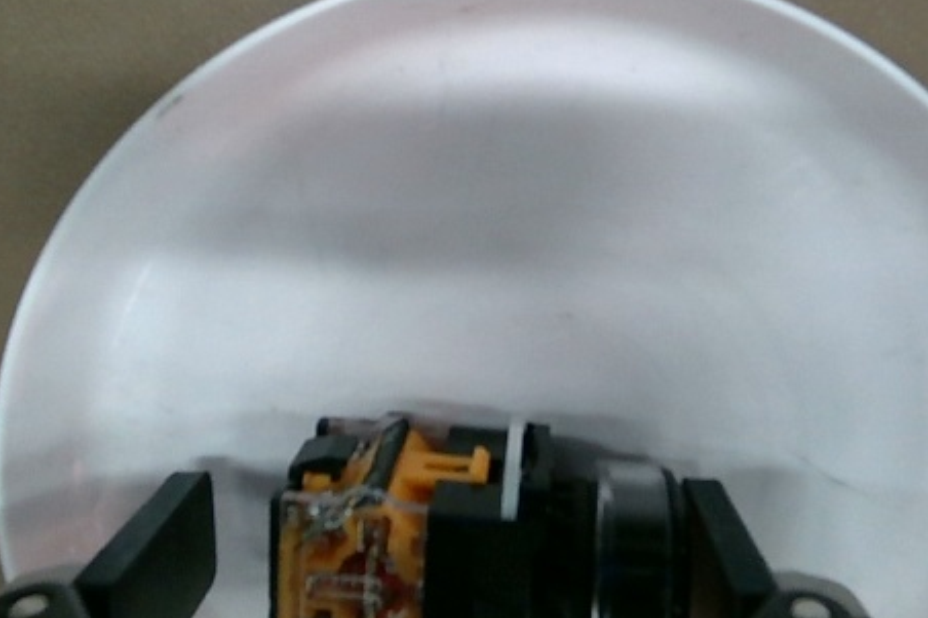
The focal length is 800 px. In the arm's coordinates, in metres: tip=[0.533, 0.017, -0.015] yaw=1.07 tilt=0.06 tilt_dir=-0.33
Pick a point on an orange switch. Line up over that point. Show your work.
Orange switch: pixel (462, 563)
Where the gripper would land: (453, 497)
Error right in the picture ≈ 0.003 m
Error up in the picture ≈ 0.012 m (as if seen from straight overhead; perspective puts the point's pixel below the landing spot)
Picture right, in the arm's axes = (cos(yaw), sin(yaw)) = (cos(1.07), sin(1.07)) = (0.480, 0.877)
Picture up, in the arm's axes = (-sin(yaw), cos(yaw)) = (-0.877, 0.480)
Move = error right × picture right + error up × picture up = 0.003 × (0.480, 0.877) + 0.012 × (-0.877, 0.480) = (-0.009, 0.008) m
Goal = tip + move = (0.533, 0.017) + (-0.009, 0.008) = (0.524, 0.025) m
Length of the move = √((-0.009)² + 0.008²) = 0.012 m
Lined up before moving (within 0.02 m)? 0.012 < 0.02, so yes
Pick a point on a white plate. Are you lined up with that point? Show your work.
White plate: pixel (543, 124)
Where the gripper would land: (453, 497)
Error right in the picture ≈ 0.017 m
Error up in the picture ≈ 0.078 m
Picture right, in the arm's axes = (cos(yaw), sin(yaw)) = (cos(1.07), sin(1.07)) = (0.480, 0.877)
Picture up, in the arm's axes = (-sin(yaw), cos(yaw)) = (-0.877, 0.480)
Move = error right × picture right + error up × picture up = 0.017 × (0.480, 0.877) + 0.078 × (-0.877, 0.480) = (-0.060, 0.052) m
Goal = tip + move = (0.533, 0.017) + (-0.060, 0.052) = (0.473, 0.069) m
Length of the move = √((-0.060)² + 0.052²) = 0.079 m
Lined up (within 0.02 m)? 0.079 ≥ 0.02, so no
